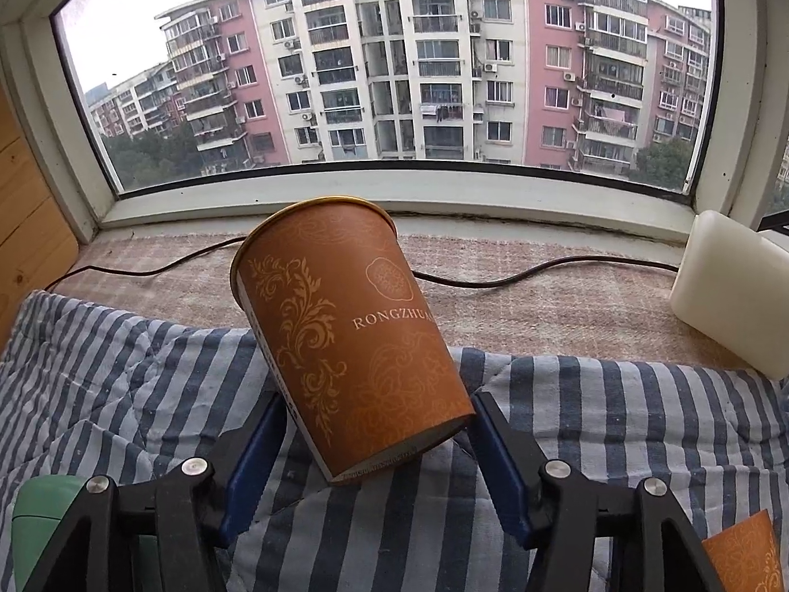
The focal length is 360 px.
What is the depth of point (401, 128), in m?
0.278
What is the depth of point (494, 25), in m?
0.190
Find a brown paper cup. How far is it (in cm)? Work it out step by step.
Location: (323, 283)
Edges: (271, 370), (422, 297)
Span in pixels = √((422 − 271)² + (370 − 297)²) = 168 px
True span ≈ 5.5 cm
Depth = focal length × true span ÷ span in pixels = 360 × 5.5 ÷ 168 = 11.8 cm
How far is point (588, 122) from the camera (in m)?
0.224
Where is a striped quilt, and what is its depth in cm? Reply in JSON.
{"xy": [403, 561], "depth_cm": 9.9}
